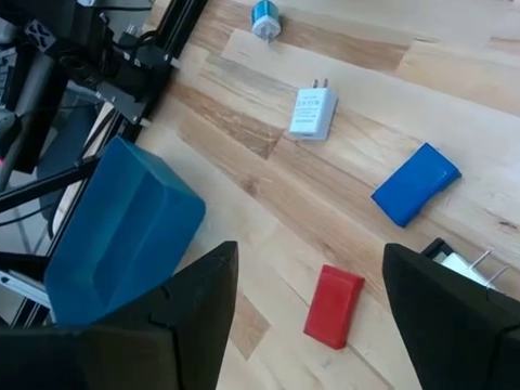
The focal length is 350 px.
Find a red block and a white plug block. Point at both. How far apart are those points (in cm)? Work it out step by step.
Red block: pixel (339, 286), depth ≈ 29.4 cm
White plug block: pixel (315, 104), depth ≈ 34.7 cm
Difference in the image plane ≈ 16.7 cm
Depth difference = 34.7 − 29.4 = 5.3 cm
Total distance = √(difference in the image plane² + depth difference²) = √(16.7² + 5.3²) = 17.5 cm
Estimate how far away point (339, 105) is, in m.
0.358
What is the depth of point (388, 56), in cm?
33.6
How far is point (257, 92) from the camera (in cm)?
43.8
